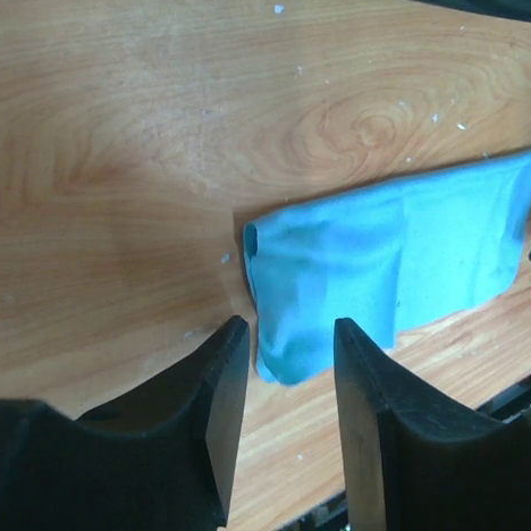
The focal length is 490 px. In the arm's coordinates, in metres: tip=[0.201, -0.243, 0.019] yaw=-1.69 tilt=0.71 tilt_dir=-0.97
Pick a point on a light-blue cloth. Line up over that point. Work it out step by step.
Light-blue cloth: pixel (393, 253)
Going straight down, the gripper lands at: (276, 311)
Gap right in the image ≈ 0.046 m
Gap up in the image ≈ 0.011 m
Image right, in the arm's axes = (cos(yaw), sin(yaw)) = (cos(-1.69), sin(-1.69)) = (-0.119, -0.993)
Image up, in the arm's axes = (-sin(yaw), cos(yaw)) = (0.993, -0.119)
Move = gap right × image right + gap up × image up = 0.046 × (-0.119, -0.993) + 0.011 × (0.993, -0.119) = (0.005, -0.047) m
Target = tip + move = (0.201, -0.243) + (0.005, -0.047) = (0.206, -0.290) m
Length of the move = √(0.005² + (-0.047)²) = 0.047 m
Already lined up (within 0.02 m)? 0.047 ≥ 0.02, so no
